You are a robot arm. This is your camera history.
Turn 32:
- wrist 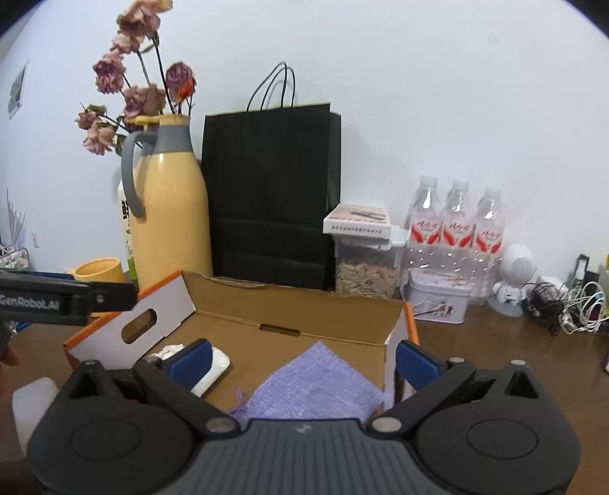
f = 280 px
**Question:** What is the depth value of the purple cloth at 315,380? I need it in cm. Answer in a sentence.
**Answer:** Measured from the camera, the purple cloth at 315,380 is 26 centimeters away.

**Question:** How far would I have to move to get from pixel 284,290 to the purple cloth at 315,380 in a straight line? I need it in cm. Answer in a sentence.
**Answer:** The segment joining pixel 284,290 and the purple cloth at 315,380 has a length of 14 centimeters.

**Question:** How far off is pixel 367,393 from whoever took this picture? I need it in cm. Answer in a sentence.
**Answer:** From the viewpoint of this photo, pixel 367,393 is 26 centimeters away.

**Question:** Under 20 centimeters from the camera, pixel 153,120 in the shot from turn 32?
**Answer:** no

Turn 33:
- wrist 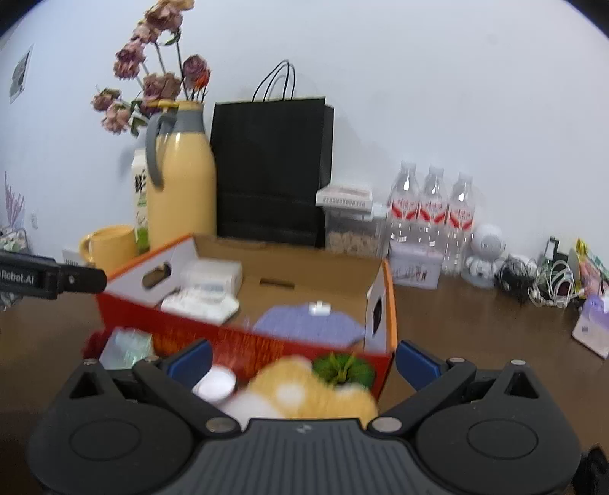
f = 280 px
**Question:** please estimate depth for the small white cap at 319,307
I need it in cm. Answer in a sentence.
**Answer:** The small white cap at 319,307 has a depth from the camera of 35 centimeters.

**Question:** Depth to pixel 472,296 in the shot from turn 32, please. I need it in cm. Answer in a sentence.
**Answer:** Pixel 472,296 in the shot from turn 32 is at a depth of 47 centimeters.

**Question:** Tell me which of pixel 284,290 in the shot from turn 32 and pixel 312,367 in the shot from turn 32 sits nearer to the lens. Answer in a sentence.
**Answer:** Comparing pixel 284,290 in the shot from turn 32 and pixel 312,367 in the shot from turn 32, the smaller distance from the camera belongs to pixel 312,367 in the shot from turn 32.

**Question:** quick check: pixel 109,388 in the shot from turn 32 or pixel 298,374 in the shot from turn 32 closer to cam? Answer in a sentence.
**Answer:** Of pixel 109,388 in the shot from turn 32 and pixel 298,374 in the shot from turn 32, the camera is closer to pixel 109,388 in the shot from turn 32.

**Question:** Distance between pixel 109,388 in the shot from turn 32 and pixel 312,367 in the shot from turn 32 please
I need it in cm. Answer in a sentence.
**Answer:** The direct distance between pixel 109,388 in the shot from turn 32 and pixel 312,367 in the shot from turn 32 works out to 23 centimeters.

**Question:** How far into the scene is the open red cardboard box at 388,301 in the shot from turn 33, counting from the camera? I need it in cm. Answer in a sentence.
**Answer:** The open red cardboard box at 388,301 in the shot from turn 33 lies at roughly 29 centimeters from the camera.

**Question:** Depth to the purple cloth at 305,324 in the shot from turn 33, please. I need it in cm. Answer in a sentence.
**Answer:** The purple cloth at 305,324 in the shot from turn 33 is at a depth of 32 centimeters.

